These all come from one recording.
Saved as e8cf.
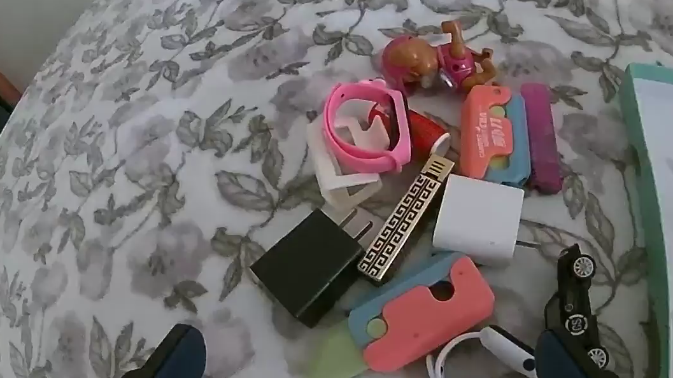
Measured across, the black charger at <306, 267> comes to 0.051 meters.
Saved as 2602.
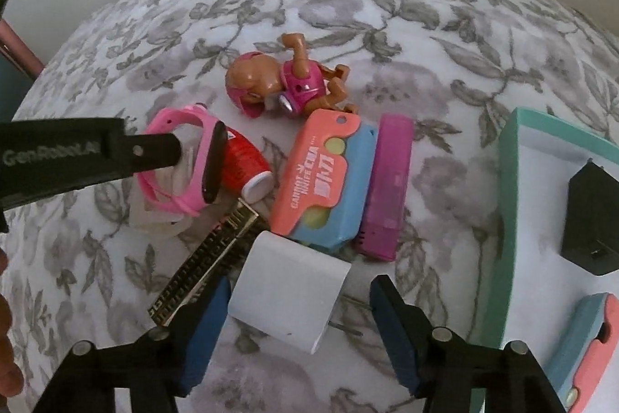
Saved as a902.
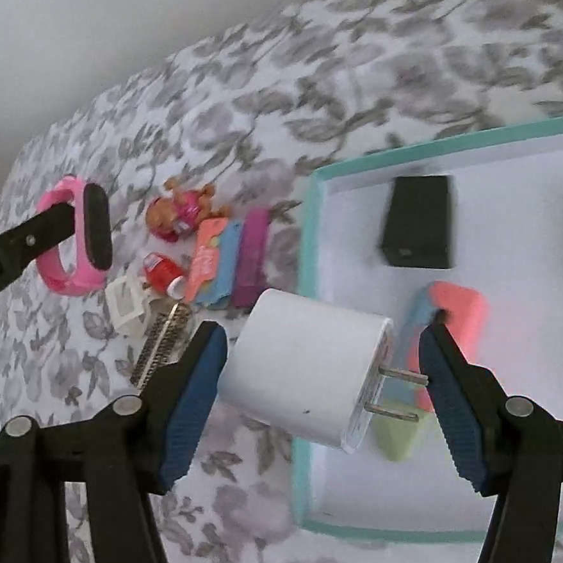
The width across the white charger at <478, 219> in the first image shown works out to 0.041 meters.
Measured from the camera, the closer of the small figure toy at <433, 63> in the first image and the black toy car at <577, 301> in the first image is the black toy car.
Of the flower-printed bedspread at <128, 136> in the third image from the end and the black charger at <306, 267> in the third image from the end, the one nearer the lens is the black charger.
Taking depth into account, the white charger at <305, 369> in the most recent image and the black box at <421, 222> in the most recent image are 0.141 meters apart.
